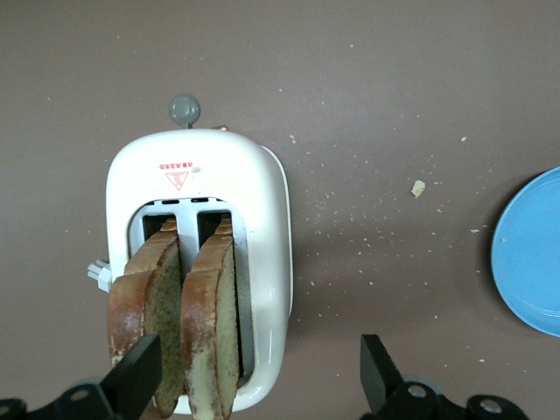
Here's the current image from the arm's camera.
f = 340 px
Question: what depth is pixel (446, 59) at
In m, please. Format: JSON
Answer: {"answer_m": 0.378}

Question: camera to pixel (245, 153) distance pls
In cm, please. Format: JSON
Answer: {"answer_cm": 24.5}

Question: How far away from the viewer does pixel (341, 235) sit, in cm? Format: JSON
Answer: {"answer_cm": 40.4}

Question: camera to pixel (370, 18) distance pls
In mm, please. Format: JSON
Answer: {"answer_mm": 378}

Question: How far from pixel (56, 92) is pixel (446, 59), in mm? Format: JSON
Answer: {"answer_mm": 458}

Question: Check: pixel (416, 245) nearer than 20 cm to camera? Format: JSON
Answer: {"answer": false}

